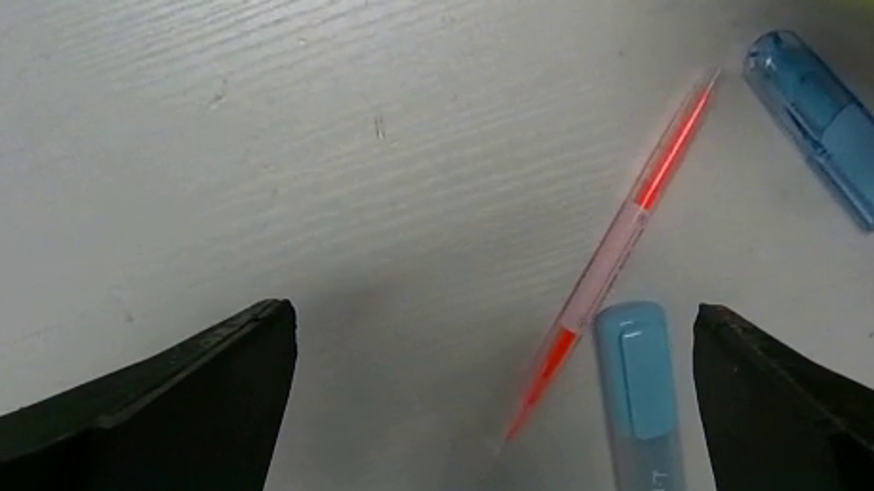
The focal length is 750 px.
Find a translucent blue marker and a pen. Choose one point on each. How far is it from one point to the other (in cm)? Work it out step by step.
Translucent blue marker: pixel (631, 332), depth ≈ 25.3 cm
Pen: pixel (621, 236), depth ≈ 25.9 cm
Gap across the image ≈ 3.2 cm
Depth gap = 25.9 − 25.3 = 0.6 cm
Distance = √(gap across the image² + depth gap²) = √(3.2² + 0.6²) = 3.3 cm
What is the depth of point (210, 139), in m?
0.23
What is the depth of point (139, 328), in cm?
23.4
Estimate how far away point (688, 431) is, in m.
0.28
